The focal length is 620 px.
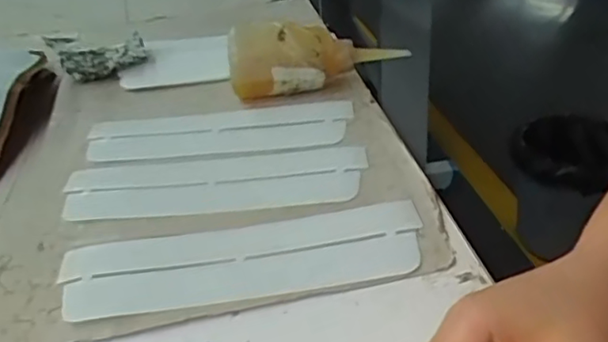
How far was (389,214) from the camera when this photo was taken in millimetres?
408

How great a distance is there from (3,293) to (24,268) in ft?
0.07

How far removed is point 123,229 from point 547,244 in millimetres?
1197

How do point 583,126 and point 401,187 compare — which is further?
point 583,126

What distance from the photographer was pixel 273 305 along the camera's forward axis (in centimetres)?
35.4

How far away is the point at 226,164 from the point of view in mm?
490

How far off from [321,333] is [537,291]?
120mm

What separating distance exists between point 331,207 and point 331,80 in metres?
0.19

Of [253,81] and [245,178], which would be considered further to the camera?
[253,81]

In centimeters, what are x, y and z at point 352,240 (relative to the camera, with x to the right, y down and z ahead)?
(3.1, 4.4, 39.5)

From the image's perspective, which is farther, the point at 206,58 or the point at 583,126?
the point at 583,126

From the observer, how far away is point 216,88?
609mm

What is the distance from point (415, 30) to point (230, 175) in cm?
103.8

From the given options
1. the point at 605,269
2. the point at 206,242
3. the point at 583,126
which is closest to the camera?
the point at 605,269

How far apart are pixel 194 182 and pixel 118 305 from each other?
0.13 m

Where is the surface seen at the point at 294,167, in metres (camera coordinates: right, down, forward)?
(-0.007, -0.003, 0.472)

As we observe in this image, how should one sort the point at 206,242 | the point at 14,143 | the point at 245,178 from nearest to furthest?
the point at 206,242 → the point at 245,178 → the point at 14,143

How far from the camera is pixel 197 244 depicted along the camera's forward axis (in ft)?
1.32

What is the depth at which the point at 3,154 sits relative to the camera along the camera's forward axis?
1.692 ft

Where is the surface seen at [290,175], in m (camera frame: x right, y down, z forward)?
(-0.010, 0.003, 0.469)

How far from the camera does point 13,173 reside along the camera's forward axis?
19.81 inches

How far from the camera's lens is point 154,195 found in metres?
0.47

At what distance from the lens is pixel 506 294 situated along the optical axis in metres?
0.27
